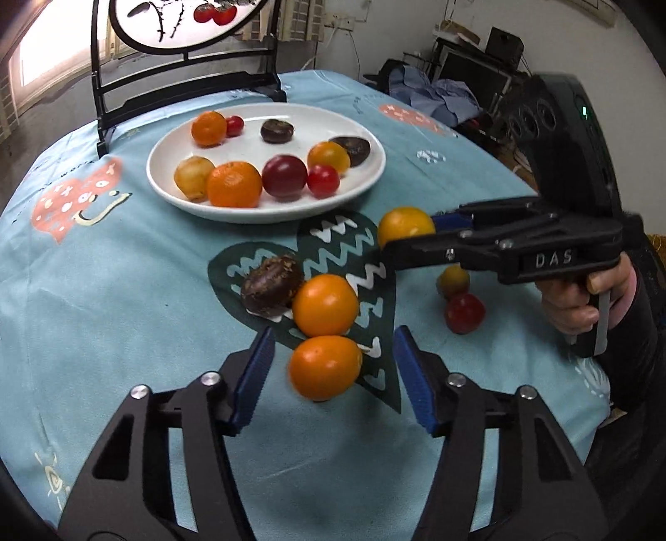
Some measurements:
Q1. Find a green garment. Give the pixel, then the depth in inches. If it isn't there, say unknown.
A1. unknown

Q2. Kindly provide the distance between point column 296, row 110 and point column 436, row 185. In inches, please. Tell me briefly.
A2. Estimated: 8.7 inches.

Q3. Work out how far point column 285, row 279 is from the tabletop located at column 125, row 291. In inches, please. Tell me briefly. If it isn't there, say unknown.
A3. Around 5.0 inches, point to point.

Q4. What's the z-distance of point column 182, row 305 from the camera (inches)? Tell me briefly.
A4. About 5.9 inches from the camera.

